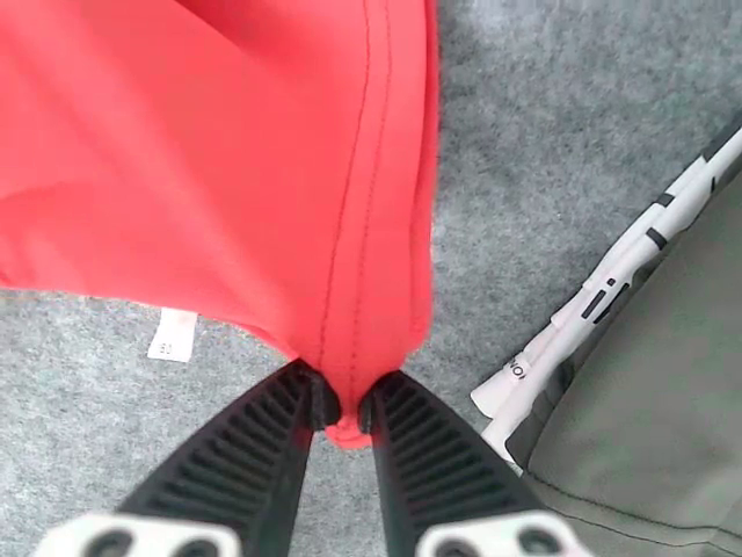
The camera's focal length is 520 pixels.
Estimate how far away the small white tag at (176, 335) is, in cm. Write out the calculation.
Physical span ≈ 1.5 cm
Endpoints: (155, 332), (193, 338)
Apparent span = √((193 − 155)² + (338 − 332)²) = 38 px
Distance from the camera = focal length × physical span ÷ apparent span = 520 × 1.5 ÷ 38 = 20.5 cm
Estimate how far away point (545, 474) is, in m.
0.178
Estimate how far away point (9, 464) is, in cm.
24.4
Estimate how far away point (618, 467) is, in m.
0.177
